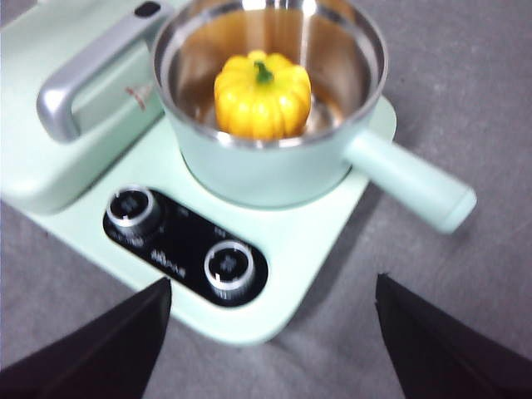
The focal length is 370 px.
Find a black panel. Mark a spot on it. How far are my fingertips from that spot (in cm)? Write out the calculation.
Where the fingertips would meet: pixel (275, 288), depth ≈ 12.3 cm
Black panel: pixel (179, 253), depth ≈ 27.3 cm
Forward = object depth - fingertip depth = 27.3 - 12.3 = 15.0 cm
Right of the fingertips ≈ -6.9 cm
Down from the fingertips ≈ 1.1 cm
Distance = sqrt(forward^2 + right^2 + down^2) = sqrt(15.0^2 + (-6.9)^2 + 1.1^2) = 16.5 cm
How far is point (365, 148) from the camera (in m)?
0.24
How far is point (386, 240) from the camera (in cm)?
34.0
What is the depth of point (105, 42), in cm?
27.4
